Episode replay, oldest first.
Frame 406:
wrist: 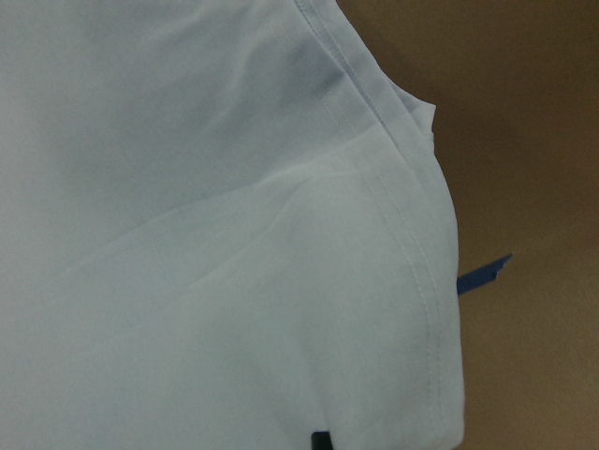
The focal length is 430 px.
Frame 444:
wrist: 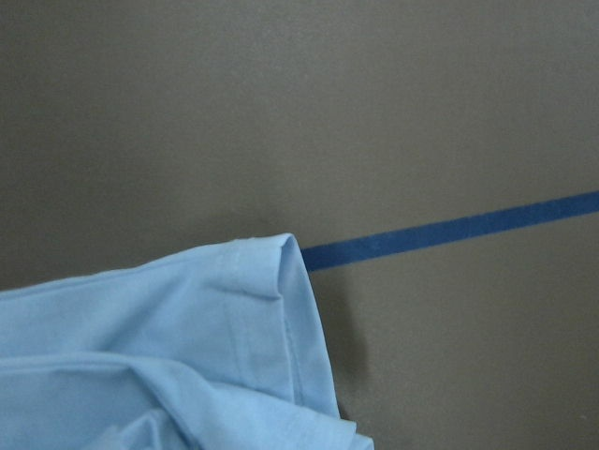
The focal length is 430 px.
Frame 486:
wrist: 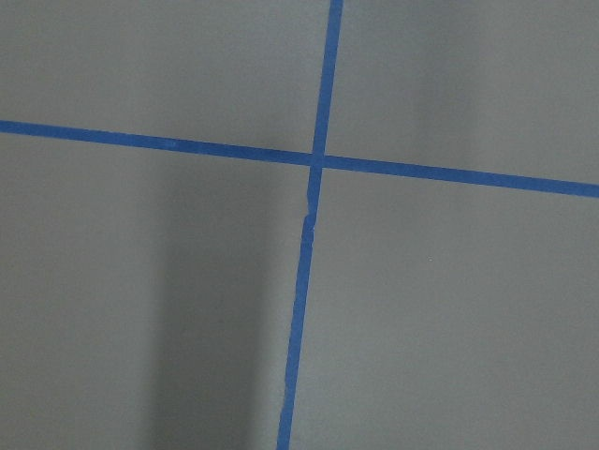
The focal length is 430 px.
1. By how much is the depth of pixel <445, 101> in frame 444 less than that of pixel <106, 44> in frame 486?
16.1 cm
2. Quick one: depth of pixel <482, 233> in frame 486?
~34.4 cm
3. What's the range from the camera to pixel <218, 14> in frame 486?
~34.6 cm
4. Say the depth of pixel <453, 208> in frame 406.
~24.0 cm
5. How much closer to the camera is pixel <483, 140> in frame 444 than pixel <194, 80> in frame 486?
15.4 cm
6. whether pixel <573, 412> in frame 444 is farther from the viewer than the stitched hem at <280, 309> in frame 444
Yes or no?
Yes
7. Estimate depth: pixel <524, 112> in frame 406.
~23.6 cm
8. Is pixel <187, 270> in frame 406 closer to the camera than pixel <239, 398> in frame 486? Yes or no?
Yes
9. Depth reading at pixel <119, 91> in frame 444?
~15.7 cm
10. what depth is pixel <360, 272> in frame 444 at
~17.9 cm
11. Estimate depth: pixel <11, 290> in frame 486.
~35.9 cm
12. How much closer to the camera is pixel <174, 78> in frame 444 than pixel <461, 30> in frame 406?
7.6 cm
